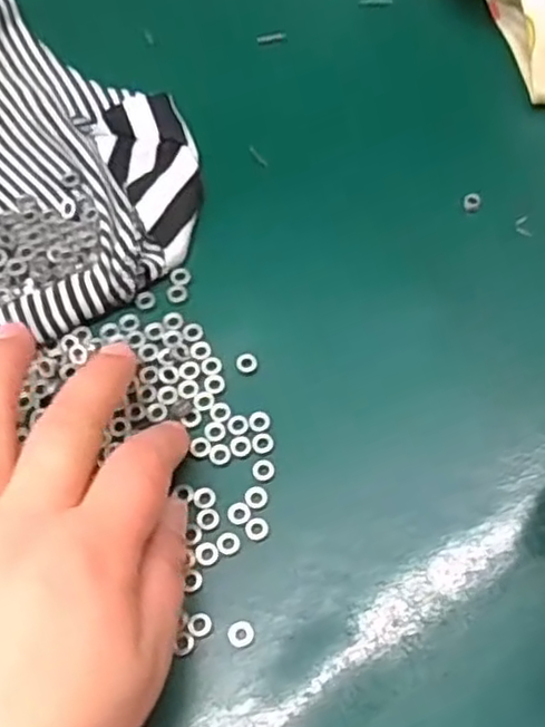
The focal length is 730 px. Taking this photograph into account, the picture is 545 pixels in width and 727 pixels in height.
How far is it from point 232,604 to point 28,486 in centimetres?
7.7

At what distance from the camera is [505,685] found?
0.220 metres

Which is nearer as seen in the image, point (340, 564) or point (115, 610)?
point (115, 610)

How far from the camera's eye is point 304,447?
0.890ft

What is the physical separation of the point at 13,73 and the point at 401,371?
228mm

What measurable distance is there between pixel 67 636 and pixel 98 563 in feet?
0.068

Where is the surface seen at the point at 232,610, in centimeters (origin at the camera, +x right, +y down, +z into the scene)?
(-1.4, 8.4, 24.5)

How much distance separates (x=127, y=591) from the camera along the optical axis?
208 millimetres

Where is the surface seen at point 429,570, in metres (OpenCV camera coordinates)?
(0.055, 0.072, 0.243)

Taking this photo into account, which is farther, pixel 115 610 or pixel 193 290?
pixel 193 290

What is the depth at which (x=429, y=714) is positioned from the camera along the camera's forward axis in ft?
0.721

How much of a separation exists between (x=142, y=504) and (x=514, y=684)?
133 millimetres

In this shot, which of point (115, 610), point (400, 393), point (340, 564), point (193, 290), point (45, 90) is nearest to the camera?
point (115, 610)

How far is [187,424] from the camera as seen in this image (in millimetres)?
279

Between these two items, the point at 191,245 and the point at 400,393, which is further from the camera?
the point at 191,245

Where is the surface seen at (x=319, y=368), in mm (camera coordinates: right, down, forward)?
(19, 3, 289)

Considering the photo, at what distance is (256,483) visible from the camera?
0.869ft

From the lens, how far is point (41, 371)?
0.955 ft

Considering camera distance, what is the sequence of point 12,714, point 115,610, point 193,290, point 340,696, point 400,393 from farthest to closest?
1. point 193,290
2. point 400,393
3. point 340,696
4. point 115,610
5. point 12,714

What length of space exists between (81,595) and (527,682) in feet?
0.466

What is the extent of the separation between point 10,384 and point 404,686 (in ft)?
0.518

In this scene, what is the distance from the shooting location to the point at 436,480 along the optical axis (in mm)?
262

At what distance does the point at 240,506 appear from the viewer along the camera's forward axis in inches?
10.26
